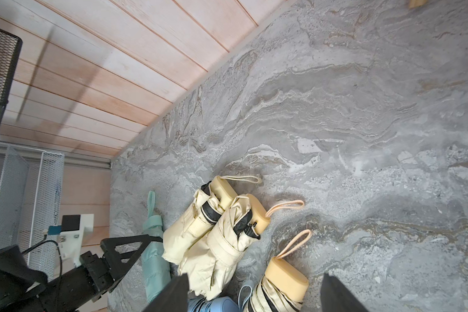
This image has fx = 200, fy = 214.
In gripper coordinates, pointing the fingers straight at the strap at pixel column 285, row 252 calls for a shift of 0.04 m right and 0.13 m down.
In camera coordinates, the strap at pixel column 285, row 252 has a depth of 0.28 m.
